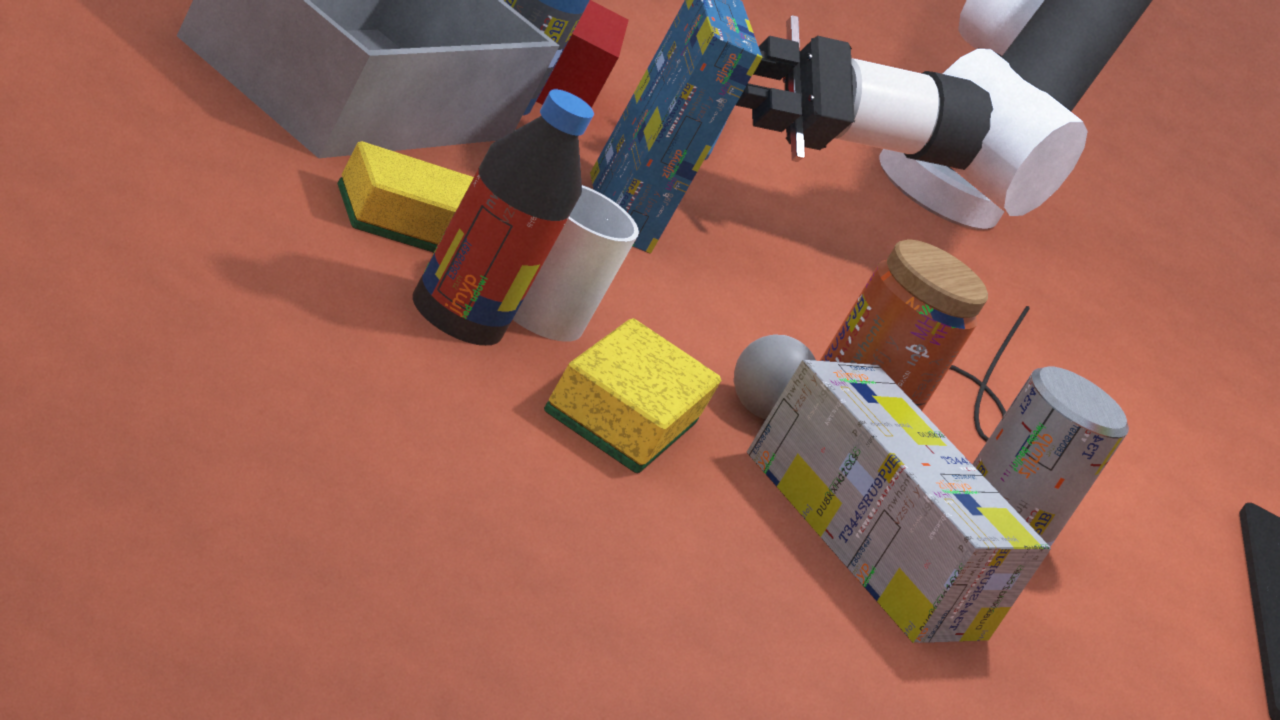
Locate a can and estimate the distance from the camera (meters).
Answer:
(1052, 447), 1.788 meters

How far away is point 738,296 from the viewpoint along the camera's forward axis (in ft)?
6.451

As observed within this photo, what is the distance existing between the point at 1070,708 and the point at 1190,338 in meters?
0.745

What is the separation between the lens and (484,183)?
5.472 ft

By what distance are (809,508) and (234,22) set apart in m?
0.511

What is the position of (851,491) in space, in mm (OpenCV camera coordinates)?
(131, 81, 1696)

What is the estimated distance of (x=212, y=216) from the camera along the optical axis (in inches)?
66.13

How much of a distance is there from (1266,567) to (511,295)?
2.085 feet

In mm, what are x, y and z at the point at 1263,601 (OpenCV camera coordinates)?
(438, 170, 1932)

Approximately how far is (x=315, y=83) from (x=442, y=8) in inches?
8.85

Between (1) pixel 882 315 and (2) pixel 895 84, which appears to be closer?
(1) pixel 882 315

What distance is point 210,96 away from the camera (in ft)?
5.972

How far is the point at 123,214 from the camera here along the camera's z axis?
5.339 ft

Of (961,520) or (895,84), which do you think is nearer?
(961,520)

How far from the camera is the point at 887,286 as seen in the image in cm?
178.4

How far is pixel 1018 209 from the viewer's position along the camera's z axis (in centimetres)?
207.9

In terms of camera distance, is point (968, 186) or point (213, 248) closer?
point (213, 248)

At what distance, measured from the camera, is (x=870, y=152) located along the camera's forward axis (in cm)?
236.2
